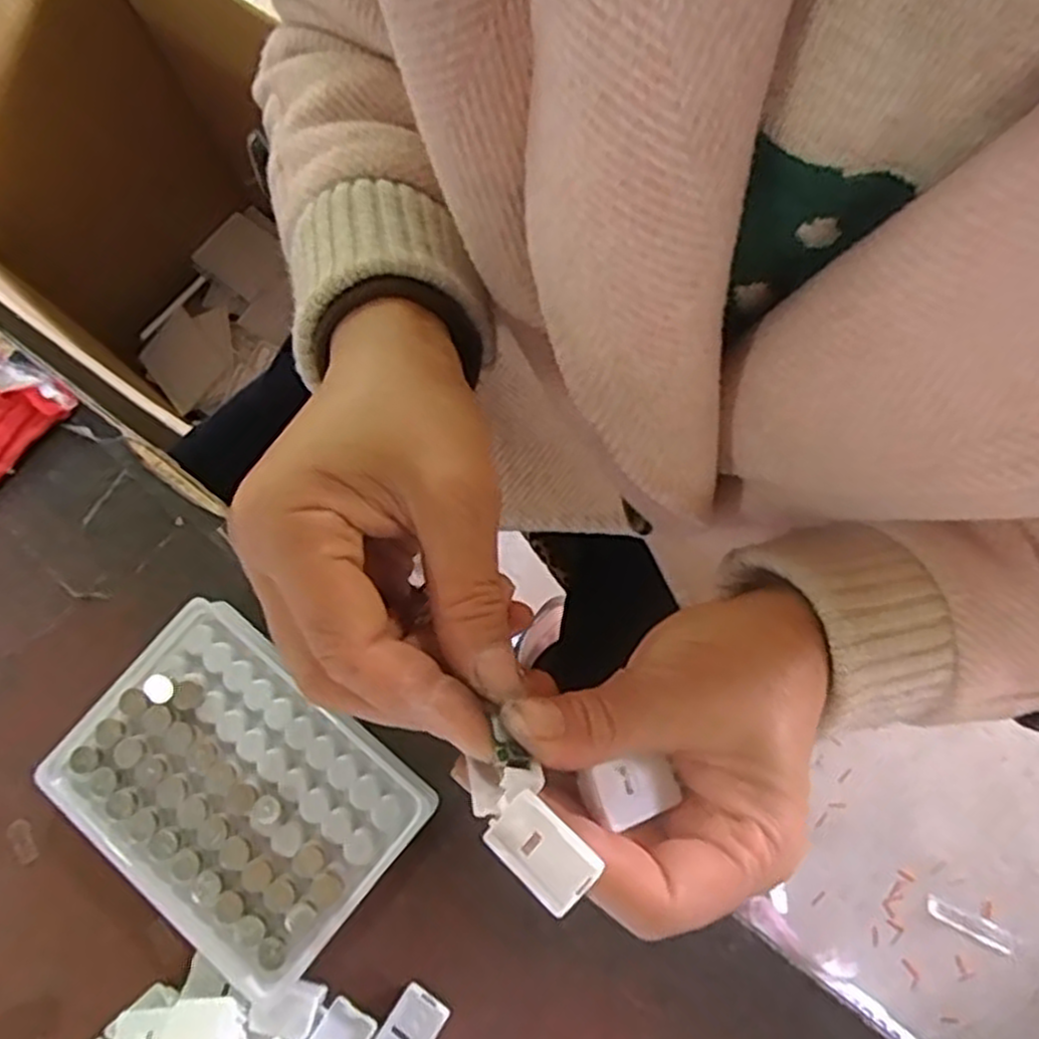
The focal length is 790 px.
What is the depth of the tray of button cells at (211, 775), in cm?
31.8
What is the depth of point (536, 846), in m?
0.193
